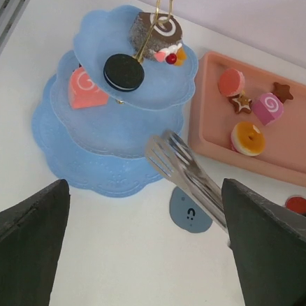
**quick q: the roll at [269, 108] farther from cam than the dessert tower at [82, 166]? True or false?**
true

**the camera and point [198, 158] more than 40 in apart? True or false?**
false

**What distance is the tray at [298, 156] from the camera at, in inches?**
25.0 in

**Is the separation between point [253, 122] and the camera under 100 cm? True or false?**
true

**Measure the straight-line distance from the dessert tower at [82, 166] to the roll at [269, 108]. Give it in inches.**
15.2 in

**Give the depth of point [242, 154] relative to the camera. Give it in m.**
0.564 m

